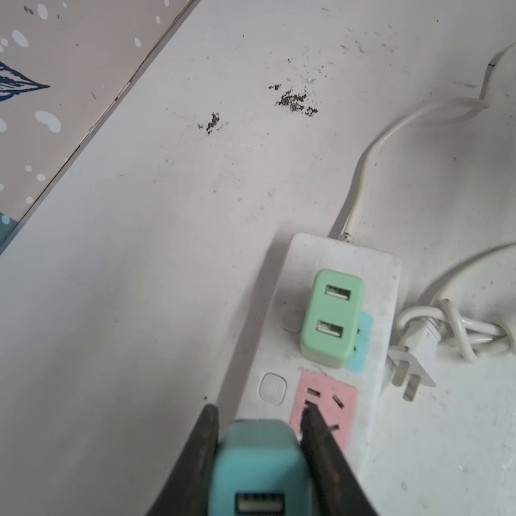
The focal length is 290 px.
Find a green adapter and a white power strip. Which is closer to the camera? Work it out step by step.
Green adapter: at (334, 308), depth ≈ 14.4 cm
White power strip: at (271, 394), depth ≈ 17.7 cm
Comparison: 14.4 < 17.7
Closer to the camera: green adapter
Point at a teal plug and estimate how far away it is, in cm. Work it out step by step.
Pixel: (259, 482)
Endpoints: (213, 467), (308, 467)
Size in pixels = 308 − 213 = 95 px
Actual size ≈ 2.4 cm
Distance from the camera = focal length × actual size / size in pixels = 290 × 2.4 / 95 = 7.3 cm
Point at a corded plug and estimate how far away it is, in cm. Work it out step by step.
Pixel: (412, 353)
Endpoints: (388, 356), (436, 361)
Size in pixels = √((436 − 388)² + (361 − 356)²) = 48 px
Actual size ≈ 2.8 cm
Distance from the camera = focal length × actual size / size in pixels = 290 × 2.8 / 48 = 16.9 cm
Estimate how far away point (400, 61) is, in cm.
30.1
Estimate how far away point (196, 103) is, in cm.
33.9
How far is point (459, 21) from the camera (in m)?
0.306
